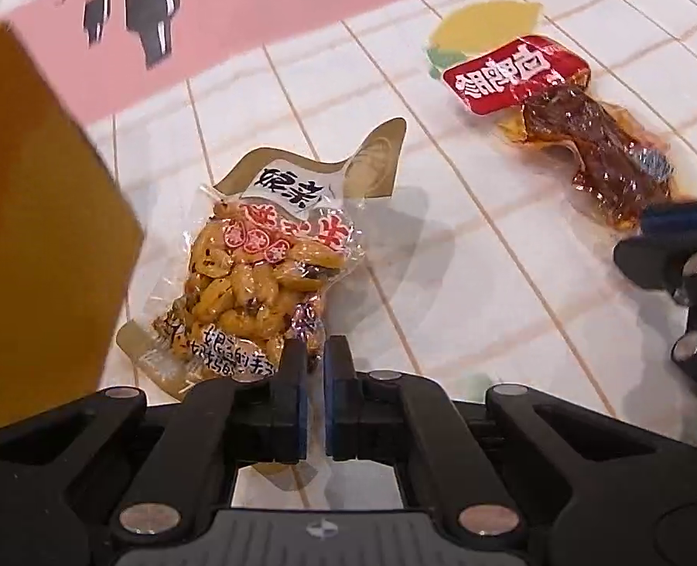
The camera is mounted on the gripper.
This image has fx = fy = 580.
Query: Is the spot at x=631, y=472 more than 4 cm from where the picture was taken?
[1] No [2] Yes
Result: [2] Yes
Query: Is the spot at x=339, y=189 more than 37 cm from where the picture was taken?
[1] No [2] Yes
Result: [1] No
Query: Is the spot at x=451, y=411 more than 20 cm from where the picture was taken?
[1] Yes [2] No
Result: [2] No
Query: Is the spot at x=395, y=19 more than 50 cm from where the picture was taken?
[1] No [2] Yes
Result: [1] No
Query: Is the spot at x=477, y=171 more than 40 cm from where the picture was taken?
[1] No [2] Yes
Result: [1] No
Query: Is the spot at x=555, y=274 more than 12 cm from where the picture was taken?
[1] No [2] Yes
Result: [2] Yes
